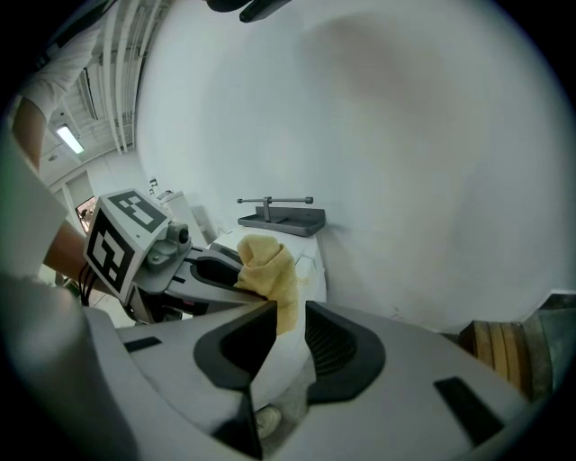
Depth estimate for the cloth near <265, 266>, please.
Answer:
130 millimeters
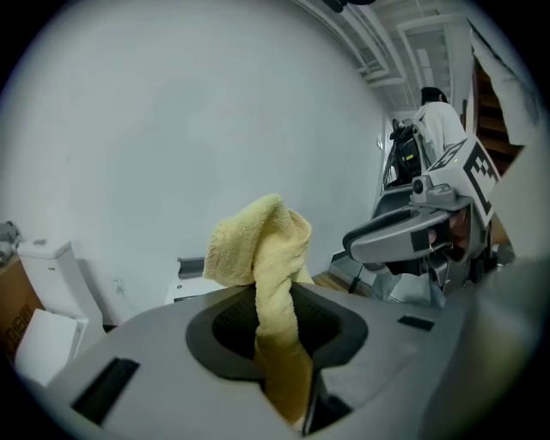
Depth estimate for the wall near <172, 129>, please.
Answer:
398 millimeters
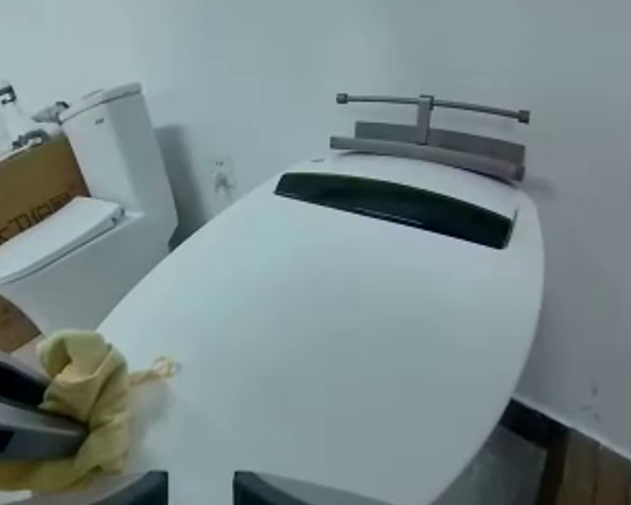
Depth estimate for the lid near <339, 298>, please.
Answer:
300 millimeters
